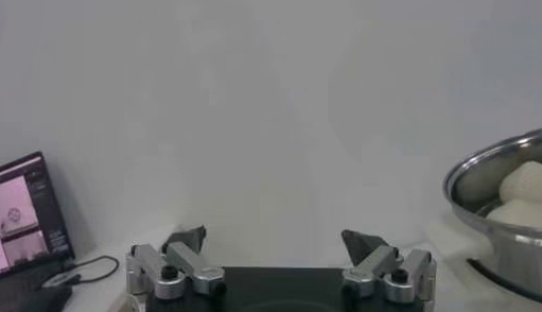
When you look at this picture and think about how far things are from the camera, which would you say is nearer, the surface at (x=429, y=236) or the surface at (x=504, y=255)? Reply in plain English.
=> The surface at (x=504, y=255) sits closer.
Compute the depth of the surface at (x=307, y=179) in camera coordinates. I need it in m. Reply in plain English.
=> Approximately 0.731 m.
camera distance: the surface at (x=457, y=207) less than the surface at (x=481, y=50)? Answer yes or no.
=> yes
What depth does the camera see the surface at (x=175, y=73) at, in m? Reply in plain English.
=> The depth is 0.721 m.
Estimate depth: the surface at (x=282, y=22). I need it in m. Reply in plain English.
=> Around 0.673 m.
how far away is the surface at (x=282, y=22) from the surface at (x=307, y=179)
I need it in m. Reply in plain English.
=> It comes to 0.317 m.
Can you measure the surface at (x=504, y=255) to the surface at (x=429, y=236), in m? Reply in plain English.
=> Just about 0.074 m.
